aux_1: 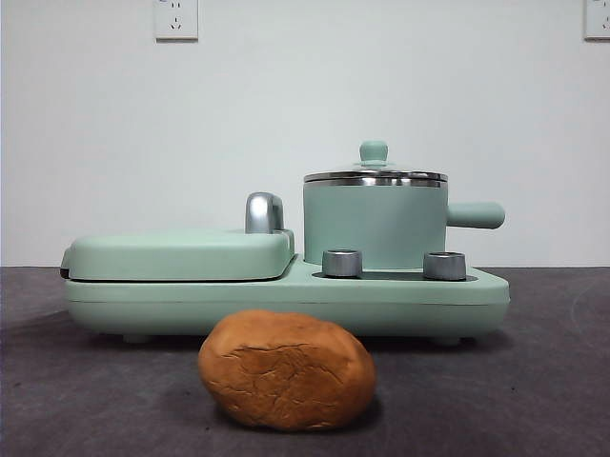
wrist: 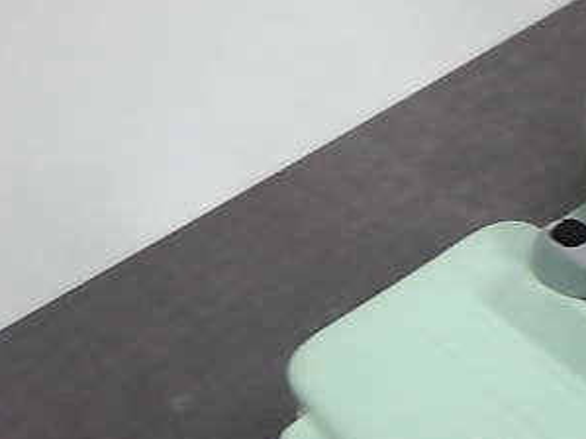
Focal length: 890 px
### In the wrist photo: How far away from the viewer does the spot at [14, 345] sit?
about 28.4 inches

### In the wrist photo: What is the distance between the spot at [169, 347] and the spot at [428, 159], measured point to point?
about 10.2 inches

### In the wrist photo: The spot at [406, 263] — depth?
about 25.0 inches

